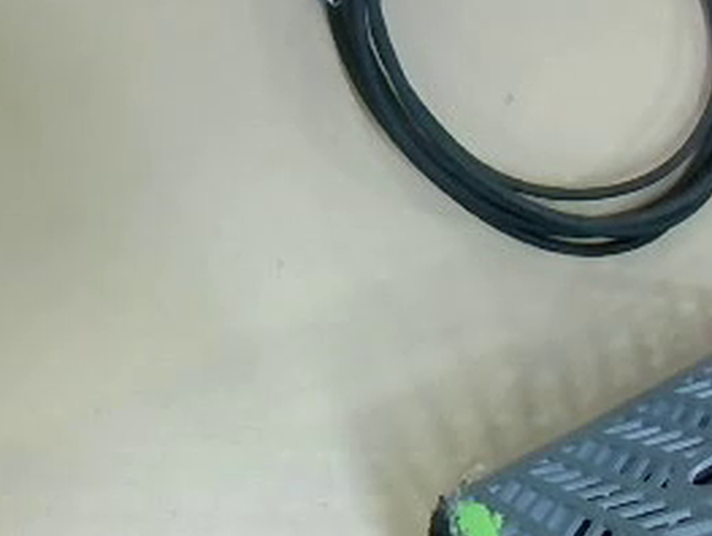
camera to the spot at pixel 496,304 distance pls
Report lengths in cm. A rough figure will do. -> around 34 cm
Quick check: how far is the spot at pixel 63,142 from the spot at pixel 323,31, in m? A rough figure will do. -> around 0.09 m
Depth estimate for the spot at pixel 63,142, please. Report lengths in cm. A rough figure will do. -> around 29 cm
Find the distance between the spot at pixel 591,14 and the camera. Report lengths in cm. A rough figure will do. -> around 34 cm
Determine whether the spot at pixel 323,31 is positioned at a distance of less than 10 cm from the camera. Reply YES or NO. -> NO
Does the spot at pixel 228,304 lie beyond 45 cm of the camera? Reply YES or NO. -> NO
